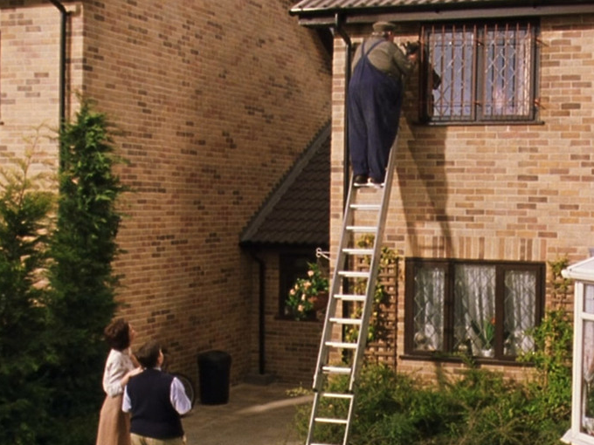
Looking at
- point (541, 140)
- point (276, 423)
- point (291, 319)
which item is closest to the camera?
point (541, 140)

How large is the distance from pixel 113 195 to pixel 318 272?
8.77 ft

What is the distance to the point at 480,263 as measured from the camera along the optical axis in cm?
1088

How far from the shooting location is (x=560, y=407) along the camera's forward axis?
9883mm

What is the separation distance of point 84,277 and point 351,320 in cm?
352

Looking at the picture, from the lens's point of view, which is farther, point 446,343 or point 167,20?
point 167,20

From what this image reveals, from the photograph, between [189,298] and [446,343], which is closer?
[446,343]

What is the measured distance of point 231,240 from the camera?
16393 millimetres

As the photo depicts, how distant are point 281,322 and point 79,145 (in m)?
5.62

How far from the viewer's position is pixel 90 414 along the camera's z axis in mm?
11878

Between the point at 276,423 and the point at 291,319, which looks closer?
the point at 276,423

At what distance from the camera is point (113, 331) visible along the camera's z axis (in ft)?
30.4

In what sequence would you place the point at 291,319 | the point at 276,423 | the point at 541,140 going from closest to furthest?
the point at 541,140 → the point at 276,423 → the point at 291,319

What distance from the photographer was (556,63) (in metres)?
10.5

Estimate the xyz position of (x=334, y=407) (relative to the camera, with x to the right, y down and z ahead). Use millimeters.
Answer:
(423, 2040, 10519)

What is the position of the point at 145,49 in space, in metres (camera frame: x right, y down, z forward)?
(-2.15, -2.50, 14.29)

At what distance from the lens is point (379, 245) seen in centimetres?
1076

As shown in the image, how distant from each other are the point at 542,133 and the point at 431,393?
3199 millimetres

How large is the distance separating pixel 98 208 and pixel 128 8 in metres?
3.38

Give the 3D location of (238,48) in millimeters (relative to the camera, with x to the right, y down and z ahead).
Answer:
(-953, -2953, 16524)

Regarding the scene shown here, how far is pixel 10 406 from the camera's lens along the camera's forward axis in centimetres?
1056

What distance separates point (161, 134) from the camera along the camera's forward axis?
1461 cm

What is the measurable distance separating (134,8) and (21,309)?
16.7ft
